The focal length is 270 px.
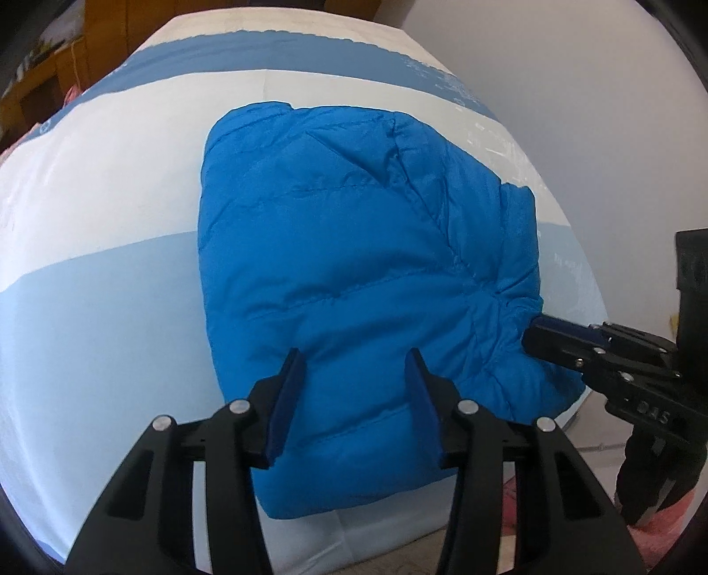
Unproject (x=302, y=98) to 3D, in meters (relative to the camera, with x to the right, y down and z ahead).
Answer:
(-0.078, -0.281, 0.320)

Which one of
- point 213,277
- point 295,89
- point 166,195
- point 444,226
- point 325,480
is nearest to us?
point 325,480

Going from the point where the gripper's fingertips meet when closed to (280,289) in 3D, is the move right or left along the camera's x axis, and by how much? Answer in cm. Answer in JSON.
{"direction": "left", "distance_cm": 3.5}

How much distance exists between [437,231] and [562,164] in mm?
659

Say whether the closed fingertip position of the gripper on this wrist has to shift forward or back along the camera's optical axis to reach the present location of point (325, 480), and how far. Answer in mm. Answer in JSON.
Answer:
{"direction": "back", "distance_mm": 27}

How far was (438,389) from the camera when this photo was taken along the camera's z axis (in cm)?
8.9

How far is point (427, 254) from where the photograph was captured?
14.9 cm

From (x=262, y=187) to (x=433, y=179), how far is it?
0.356ft

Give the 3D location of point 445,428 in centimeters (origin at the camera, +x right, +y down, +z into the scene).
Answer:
(2.7, 4.1, 7.0)

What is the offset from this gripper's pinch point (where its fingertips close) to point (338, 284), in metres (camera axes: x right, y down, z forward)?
(-0.008, -0.037, 0.002)

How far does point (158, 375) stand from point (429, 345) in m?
0.190

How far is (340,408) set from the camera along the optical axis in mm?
113

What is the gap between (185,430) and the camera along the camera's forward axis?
0.065 metres

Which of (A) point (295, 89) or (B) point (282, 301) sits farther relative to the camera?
(A) point (295, 89)

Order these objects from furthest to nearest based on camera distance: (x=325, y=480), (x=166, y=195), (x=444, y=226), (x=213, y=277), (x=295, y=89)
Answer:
(x=295, y=89) → (x=166, y=195) → (x=444, y=226) → (x=213, y=277) → (x=325, y=480)

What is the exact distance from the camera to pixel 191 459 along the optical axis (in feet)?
0.198

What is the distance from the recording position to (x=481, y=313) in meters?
0.150

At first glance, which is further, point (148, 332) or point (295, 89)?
point (295, 89)

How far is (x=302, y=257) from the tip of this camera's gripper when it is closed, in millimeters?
57

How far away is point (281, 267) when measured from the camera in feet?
0.421

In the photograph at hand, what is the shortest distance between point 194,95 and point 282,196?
0.324 metres

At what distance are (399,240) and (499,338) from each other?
87 millimetres

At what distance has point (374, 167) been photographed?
15.7 cm

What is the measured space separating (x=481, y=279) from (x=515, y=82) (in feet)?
2.716

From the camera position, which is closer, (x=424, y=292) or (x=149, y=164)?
(x=424, y=292)

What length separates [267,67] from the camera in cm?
33.3

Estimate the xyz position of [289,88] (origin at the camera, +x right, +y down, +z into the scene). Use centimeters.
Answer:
(-10.3, -31.0, 32.3)
